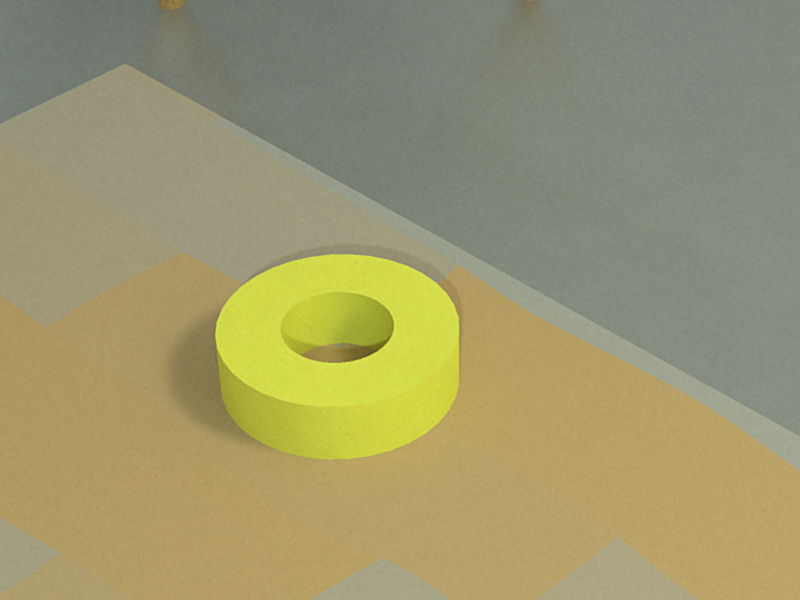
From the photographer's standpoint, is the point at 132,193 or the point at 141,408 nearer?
the point at 141,408

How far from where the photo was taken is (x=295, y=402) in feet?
1.634

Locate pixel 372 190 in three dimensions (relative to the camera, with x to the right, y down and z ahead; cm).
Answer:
(-2.5, -10.0, 169.6)

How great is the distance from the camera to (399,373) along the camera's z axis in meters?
0.507

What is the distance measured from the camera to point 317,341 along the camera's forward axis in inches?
21.47

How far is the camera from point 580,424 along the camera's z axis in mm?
518

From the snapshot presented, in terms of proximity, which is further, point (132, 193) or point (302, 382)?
point (132, 193)

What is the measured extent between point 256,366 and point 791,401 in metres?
1.008

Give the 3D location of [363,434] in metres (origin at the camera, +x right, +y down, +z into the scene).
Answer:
(-0.010, 0.036, 0.504)

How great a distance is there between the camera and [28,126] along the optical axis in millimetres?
645

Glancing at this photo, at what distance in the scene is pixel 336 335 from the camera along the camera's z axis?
21.49 inches

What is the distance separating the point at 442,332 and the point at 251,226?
101 mm

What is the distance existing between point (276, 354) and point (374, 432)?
3.6cm

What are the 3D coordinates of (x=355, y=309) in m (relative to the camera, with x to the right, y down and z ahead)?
(-0.013, 0.003, 0.539)

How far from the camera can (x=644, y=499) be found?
494 millimetres

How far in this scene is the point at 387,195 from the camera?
1.690 m

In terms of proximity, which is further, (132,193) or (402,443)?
(132,193)

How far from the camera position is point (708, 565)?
1.556ft

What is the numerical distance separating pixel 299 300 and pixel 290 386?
0.038 m

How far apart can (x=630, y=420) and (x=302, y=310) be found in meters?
0.099

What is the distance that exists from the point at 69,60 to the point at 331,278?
1.406m
